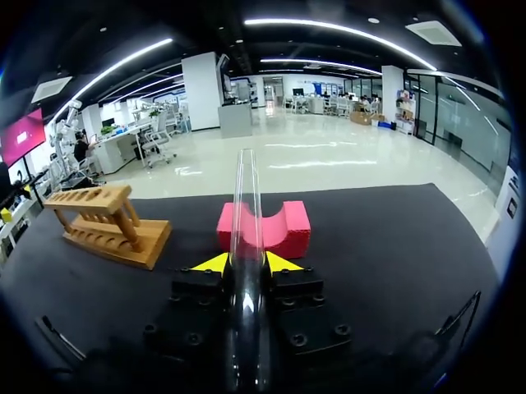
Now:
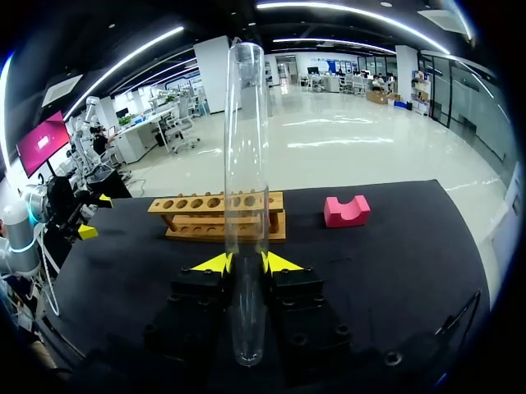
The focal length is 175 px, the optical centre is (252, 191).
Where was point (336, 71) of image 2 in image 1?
[322, 93]
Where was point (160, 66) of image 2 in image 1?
[148, 78]
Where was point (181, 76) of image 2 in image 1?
[169, 92]
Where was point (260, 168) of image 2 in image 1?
moved
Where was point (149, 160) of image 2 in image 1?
[126, 172]
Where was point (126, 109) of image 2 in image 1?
[112, 119]
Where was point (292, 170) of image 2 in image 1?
[264, 190]
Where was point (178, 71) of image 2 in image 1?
[166, 86]
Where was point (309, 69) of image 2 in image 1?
[294, 90]
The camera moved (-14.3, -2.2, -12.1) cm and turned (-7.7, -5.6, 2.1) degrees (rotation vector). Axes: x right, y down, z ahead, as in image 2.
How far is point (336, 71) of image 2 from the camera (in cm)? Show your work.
In image 1: (322, 93)
Lens distortion: too large to triangulate
Depth by eye ~ 478.4 cm
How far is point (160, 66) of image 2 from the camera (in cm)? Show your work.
In image 1: (148, 78)
Lens distortion: too large to triangulate
Depth by eye ~ 411.0 cm
